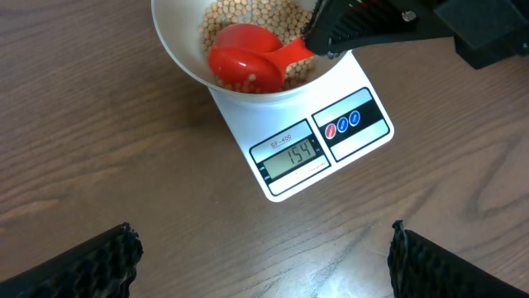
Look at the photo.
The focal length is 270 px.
Q1. Which direction and how far sideways to align the fingertips with the red scoop at (249, 56)?
A1. Left: 0.013 meters.

Q2. For the fingers to point straight at the white bowl at (177, 13), how much horizontal and vertical travel is needed?
[1] left: 0.075 meters; up: 0.076 meters [2] right: 0.075 meters; up: 0.076 meters [3] left: 0.075 meters; down: 0.076 meters [4] right: 0.075 meters; down: 0.076 meters
A2. 1

Q3. how far the white scale at (302, 136) from gripper fingers
[1] 0.188 meters [2] 0.116 meters
A3. 1

Q4. From the tips of the fingers, how far forward along the approach axis is the display at (300, 153)?
[1] 0.303 meters [2] 0.172 meters
A4. 2

Q5. From the jaws, how far left or right is the display at (300, 153)?
[1] right: 0.034 meters [2] left: 0.034 meters
A5. 1

